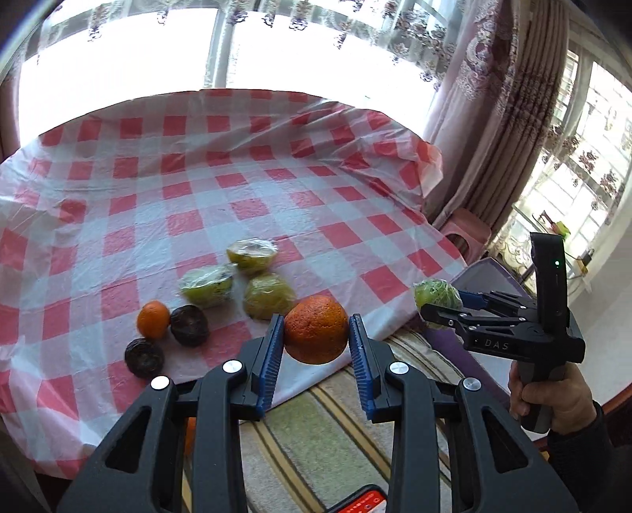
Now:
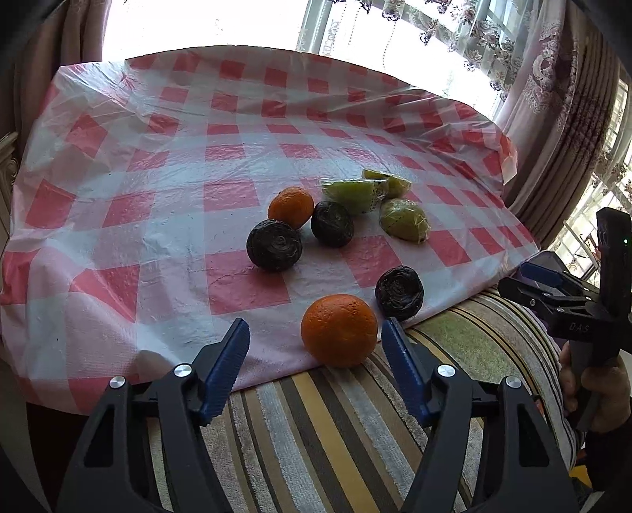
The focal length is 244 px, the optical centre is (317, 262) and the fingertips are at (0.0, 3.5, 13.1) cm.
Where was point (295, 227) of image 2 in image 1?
[155, 341]
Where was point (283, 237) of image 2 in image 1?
[145, 354]
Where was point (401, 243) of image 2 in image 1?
[264, 325]
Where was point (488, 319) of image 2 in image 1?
[345, 399]
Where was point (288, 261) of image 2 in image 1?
[152, 373]
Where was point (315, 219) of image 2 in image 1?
[172, 328]
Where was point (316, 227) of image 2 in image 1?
[174, 333]
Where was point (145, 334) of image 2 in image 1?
[85, 429]
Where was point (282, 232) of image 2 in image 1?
[145, 350]
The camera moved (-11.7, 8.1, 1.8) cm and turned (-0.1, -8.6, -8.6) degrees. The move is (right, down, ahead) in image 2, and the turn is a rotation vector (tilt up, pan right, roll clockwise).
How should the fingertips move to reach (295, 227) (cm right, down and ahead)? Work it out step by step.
Match in image 1: (155, 341)
Lens distortion: too large to triangulate
Depth ≈ 19.8 cm
Right of the camera = (x − centre x) × depth / focal length = (295 − 317) × 19.8 / 244 = -1.8 cm
Down from the camera = (y − centre y) × depth / focal length = (227 − 262) × 19.8 / 244 = -2.8 cm
Offset = (right, down, depth) − fingertips = (-1.8, -2.8, 19.8) − (0.0, 3.5, 13.1) = (-1.8, -6.3, 6.7) cm
Between the fingers? no
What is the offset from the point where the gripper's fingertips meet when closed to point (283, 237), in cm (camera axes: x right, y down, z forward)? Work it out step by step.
Match in image 1: (145, 354)
Lens distortion: too large to triangulate
Depth ≈ 17.8 cm
Right of the camera = (x − centre x) × depth / focal length = (283 − 317) × 17.8 / 244 = -2.5 cm
Down from the camera = (y − centre y) × depth / focal length = (237 − 262) × 17.8 / 244 = -1.8 cm
Offset = (right, down, depth) − fingertips = (-2.5, -1.8, 17.8) − (0.0, 3.5, 13.1) = (-2.5, -5.3, 4.7) cm
Between the fingers? no
